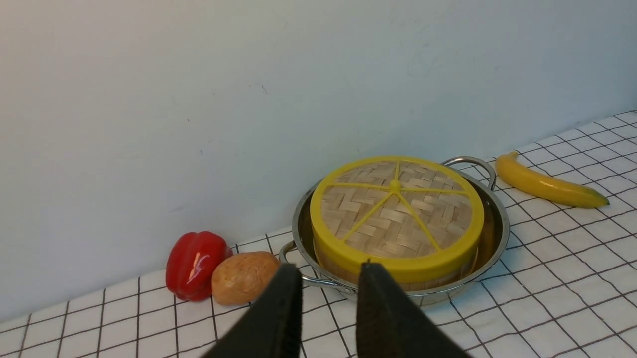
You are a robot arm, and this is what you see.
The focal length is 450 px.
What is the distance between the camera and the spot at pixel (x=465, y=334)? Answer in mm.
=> 512 millimetres
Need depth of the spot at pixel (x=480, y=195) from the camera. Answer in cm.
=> 61.9 centimetres
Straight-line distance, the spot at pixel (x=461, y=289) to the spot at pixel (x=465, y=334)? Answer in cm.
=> 5.1 centimetres
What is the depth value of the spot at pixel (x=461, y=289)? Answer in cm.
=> 52.0 centimetres
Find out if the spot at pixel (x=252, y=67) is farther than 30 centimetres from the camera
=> Yes
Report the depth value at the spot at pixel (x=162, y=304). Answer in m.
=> 0.591 metres
